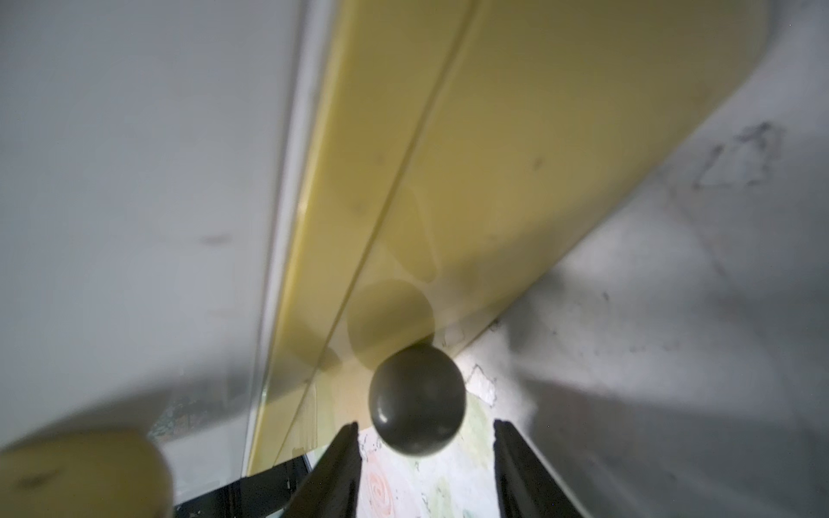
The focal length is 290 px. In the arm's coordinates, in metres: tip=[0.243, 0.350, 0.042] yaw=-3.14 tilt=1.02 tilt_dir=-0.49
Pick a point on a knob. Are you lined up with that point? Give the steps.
Knob: at (417, 399)
Going straight down, the gripper lands at: (480, 408)
Error right in the image: about 0.013 m, after correcting for the viewing angle (in raw pixels, the point is left of the landing spot)
Error up in the image: about 0.019 m
Image right, in the arm's axes = (cos(yaw), sin(yaw)) = (cos(-3.14), sin(-3.14)) = (-1.000, -0.002)
Image up, in the arm's axes = (-sin(yaw), cos(yaw)) = (0.002, -1.000)
Move = error right * image right + error up * image up = 0.013 * (-1.000, -0.002) + 0.019 * (0.002, -1.000) = (-0.013, -0.019) m
Target = tip + move = (0.243, 0.350) + (-0.013, -0.019) = (0.230, 0.331) m
Length of the move = sqrt((-0.013)^2 + (-0.019)^2) = 0.023 m
Lined up (within 0.02 m)? 0.023 >= 0.02, so no
